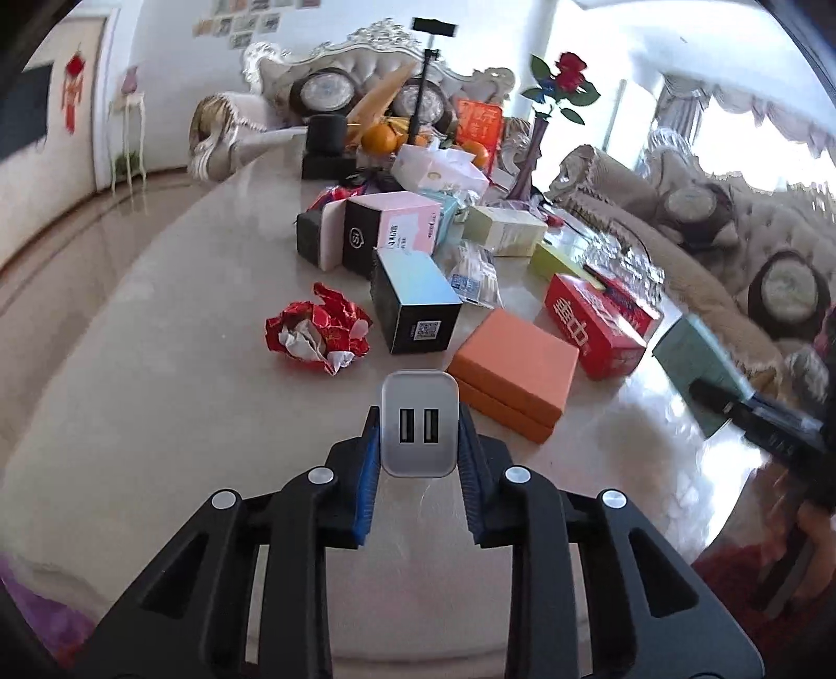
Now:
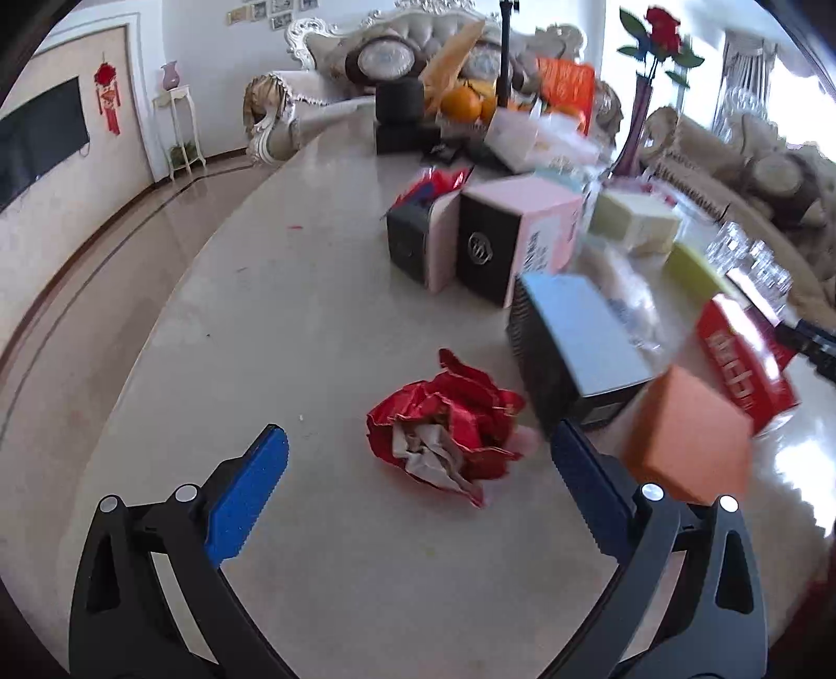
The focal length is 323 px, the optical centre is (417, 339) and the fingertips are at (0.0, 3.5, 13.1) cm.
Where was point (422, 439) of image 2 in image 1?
[296, 328]
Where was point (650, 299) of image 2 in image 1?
[494, 276]
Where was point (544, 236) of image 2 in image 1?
[403, 229]
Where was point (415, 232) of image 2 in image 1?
[313, 226]
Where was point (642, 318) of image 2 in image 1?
[483, 287]
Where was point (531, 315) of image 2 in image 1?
[378, 268]
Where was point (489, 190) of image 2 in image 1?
[368, 197]
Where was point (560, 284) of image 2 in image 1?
[404, 254]
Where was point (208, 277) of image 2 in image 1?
[158, 258]
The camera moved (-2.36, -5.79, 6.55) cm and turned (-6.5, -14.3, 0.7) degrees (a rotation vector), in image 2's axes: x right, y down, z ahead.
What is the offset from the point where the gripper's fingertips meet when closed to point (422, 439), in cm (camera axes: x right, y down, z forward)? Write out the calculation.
Match in image 1: (296, 328)
Lens distortion: small
Without the rotation = (296, 328) rotated by (6.5, 14.3, -0.7) degrees = (381, 293)
Disparity in y = 293 - 439 = -146 px
Pixels from centre = 293 - 339 = -46 px
Depth = (focal length * move down - pixels from centre * move ahead) / disparity = (323 * (-5.79) - (-46) * 6.55) / (-146) = (-1870.17 - (-301.3)) / (-146) = -1568.87 / (-146) = 10.7 cm
Right of the camera ≈ 0.2 cm
Down from the camera ≈ 3.5 cm
Offset = (right, down, depth) - fingertips = (0.2, 3.5, 10.7) - (0.0, 3.5, 13.1) = (0.2, 0.0, -2.4) cm
Between the fingers? yes
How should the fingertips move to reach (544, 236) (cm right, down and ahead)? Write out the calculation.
Match in image 1: (403, 229)
Lens distortion: too large to triangulate
Depth by eye ≈ 16.6 cm
Right of the camera ≈ 7.2 cm
Down from the camera ≈ -5.8 cm
Offset = (right, down, depth) - fingertips = (7.2, -5.8, 16.6) - (0.0, 3.5, 13.1) = (7.2, -9.3, 3.5) cm
Between the fingers? no
